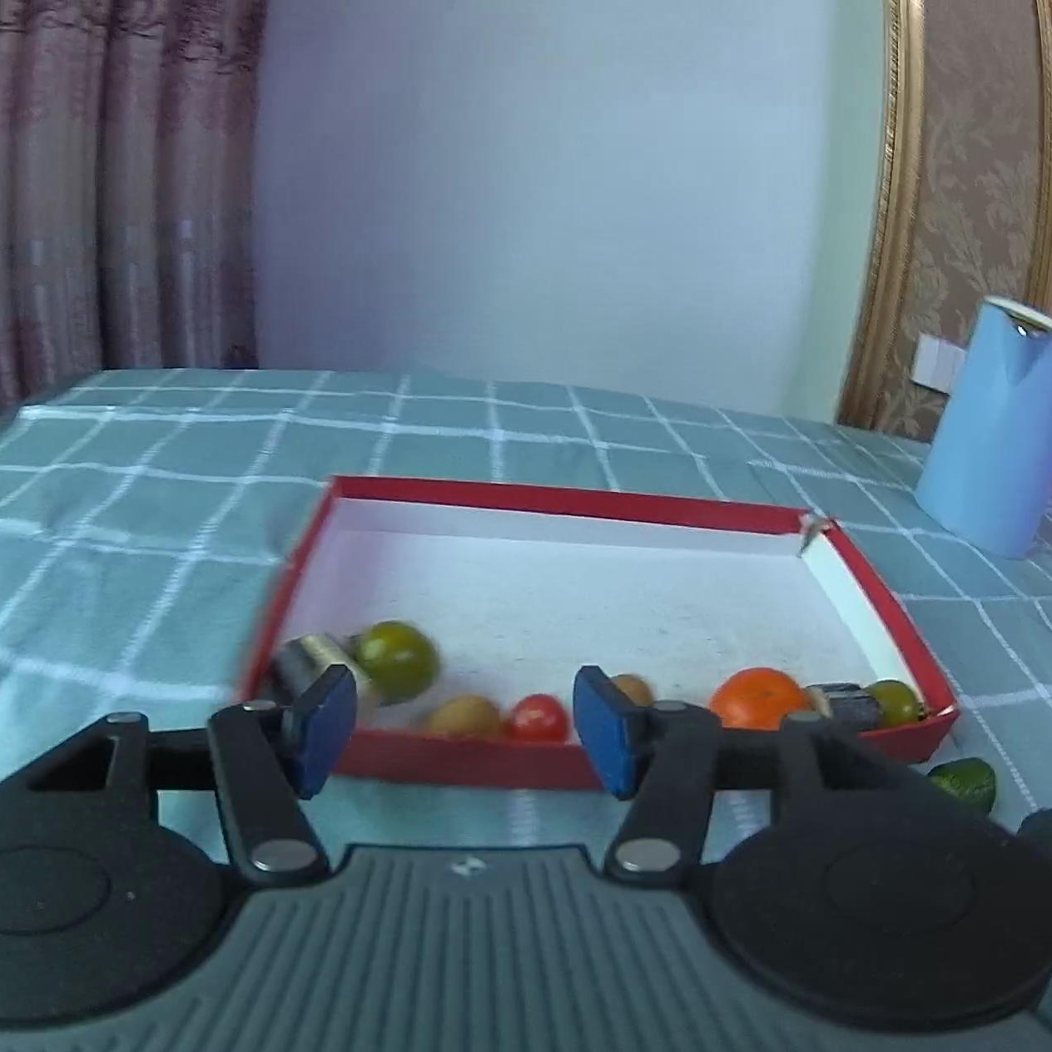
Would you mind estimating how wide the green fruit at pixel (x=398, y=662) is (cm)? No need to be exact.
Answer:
3 cm
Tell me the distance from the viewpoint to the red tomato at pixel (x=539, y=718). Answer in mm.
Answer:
220 mm
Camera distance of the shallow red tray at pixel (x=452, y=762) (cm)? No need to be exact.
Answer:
21 cm
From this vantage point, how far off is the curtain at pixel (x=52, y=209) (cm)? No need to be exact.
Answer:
65 cm
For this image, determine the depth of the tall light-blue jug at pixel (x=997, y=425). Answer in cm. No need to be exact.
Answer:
41 cm
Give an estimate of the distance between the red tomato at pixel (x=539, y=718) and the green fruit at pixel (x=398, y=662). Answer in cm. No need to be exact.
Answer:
6 cm
